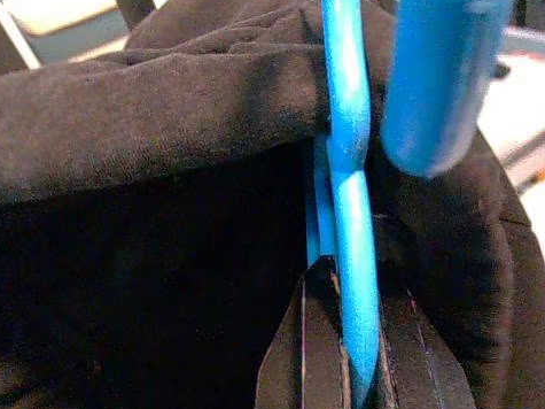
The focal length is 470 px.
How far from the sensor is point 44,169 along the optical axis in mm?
96

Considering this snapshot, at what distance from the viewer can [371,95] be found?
7.8 cm

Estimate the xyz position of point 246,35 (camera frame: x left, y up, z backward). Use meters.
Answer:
(0.006, 0.039, -0.109)

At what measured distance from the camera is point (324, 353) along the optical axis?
0.07m

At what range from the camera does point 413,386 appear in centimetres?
6.7

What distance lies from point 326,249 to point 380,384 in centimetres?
3.1

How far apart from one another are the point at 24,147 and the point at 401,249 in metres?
0.08

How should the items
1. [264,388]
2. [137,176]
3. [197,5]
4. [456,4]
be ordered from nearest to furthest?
[456,4] < [264,388] < [137,176] < [197,5]

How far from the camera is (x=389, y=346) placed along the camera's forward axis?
0.239 ft

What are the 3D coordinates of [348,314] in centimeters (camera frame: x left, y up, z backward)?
(-1.2, -1.7, -7.4)

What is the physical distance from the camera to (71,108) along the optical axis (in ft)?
0.32

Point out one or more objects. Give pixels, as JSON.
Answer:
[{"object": "blue hanger", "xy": [351, 203]}]

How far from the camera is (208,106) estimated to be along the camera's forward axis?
9.0 cm

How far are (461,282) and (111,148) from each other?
7.3 cm

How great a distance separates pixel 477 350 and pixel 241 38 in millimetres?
88

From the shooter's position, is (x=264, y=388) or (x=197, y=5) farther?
(x=197, y=5)

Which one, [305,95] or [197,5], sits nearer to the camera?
[305,95]

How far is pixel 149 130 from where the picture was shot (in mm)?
91
